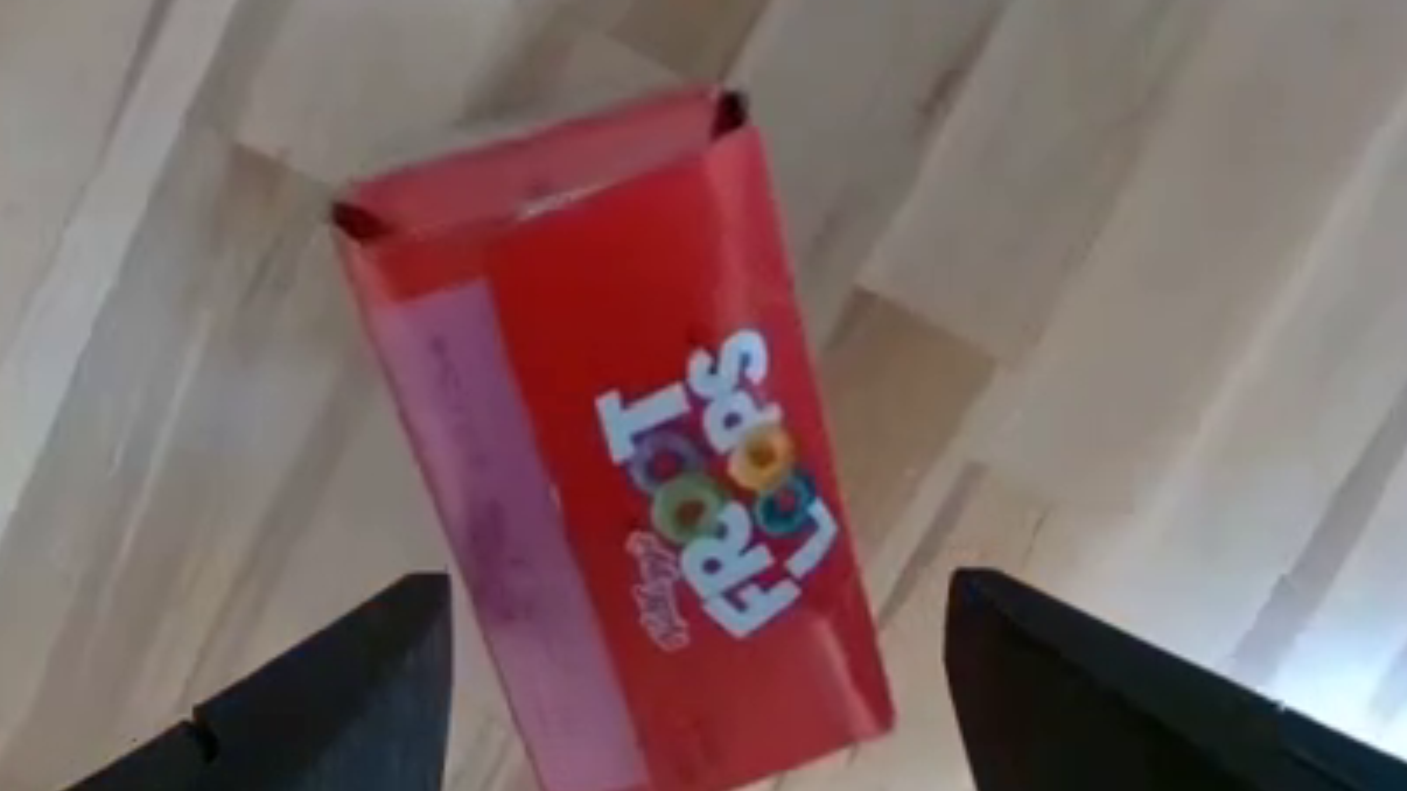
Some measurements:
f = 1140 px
### Tell me how long the red box is, end to end. Tell me briefly.
Probably 6.9 centimetres.

### I'm wondering whether the red box is less wide than 1.7 centimetres.
No.

### What distance separates the red box from the camera? Answer in a sentence.
It's about 10.0 centimetres away.

